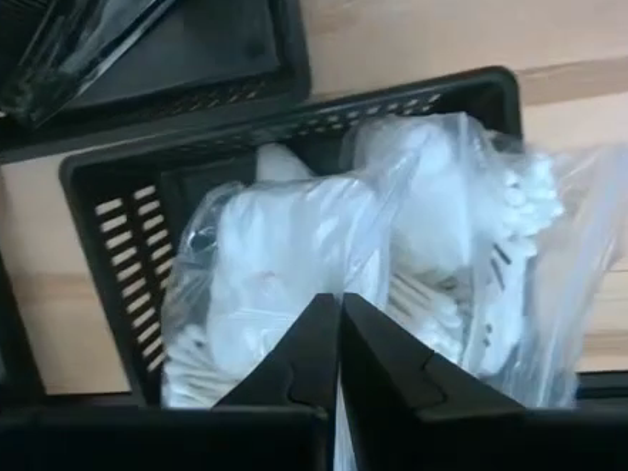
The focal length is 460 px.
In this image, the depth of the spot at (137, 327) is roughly 196 millimetres.
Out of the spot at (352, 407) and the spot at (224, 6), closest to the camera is the spot at (352, 407).
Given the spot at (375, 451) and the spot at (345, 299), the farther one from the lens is the spot at (345, 299).
